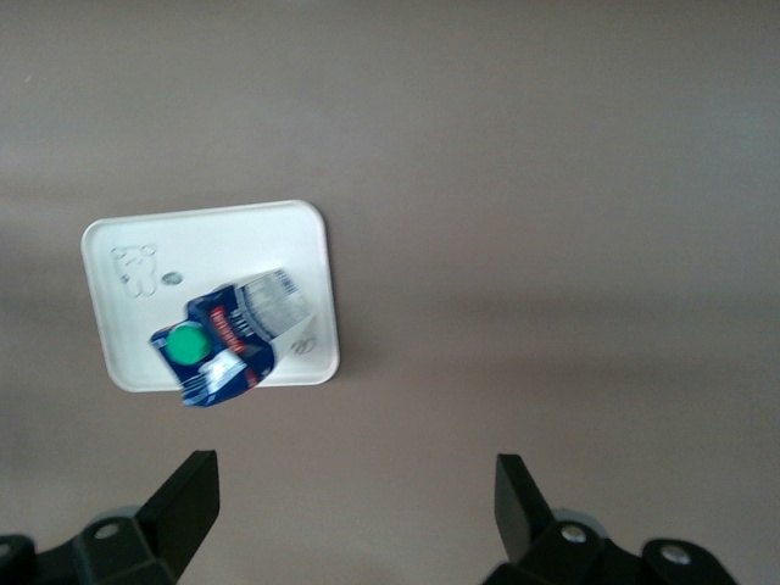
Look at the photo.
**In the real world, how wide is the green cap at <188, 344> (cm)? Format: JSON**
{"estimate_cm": 3.5}

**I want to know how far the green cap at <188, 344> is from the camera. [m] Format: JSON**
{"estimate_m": 0.383}

